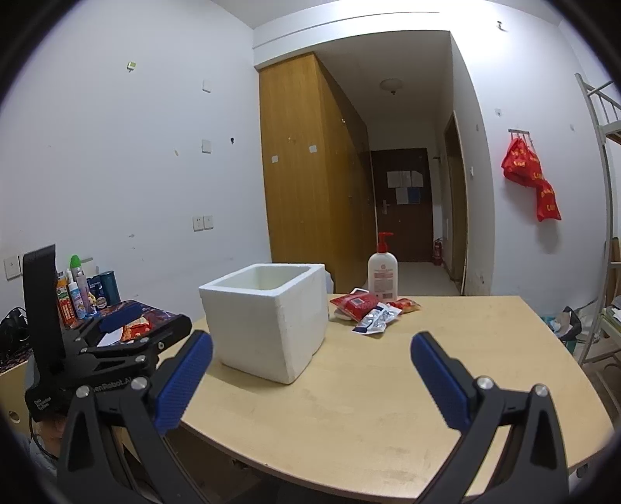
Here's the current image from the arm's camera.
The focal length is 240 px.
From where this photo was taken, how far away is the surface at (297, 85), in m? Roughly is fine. 1.68 metres
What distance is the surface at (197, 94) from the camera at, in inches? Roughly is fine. 47 inches
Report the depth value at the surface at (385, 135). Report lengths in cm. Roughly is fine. 372 centimetres
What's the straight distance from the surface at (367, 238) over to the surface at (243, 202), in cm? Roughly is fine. 206 centimetres
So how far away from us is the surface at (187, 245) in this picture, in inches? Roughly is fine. 51 inches
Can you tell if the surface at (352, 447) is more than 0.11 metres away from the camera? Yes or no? yes
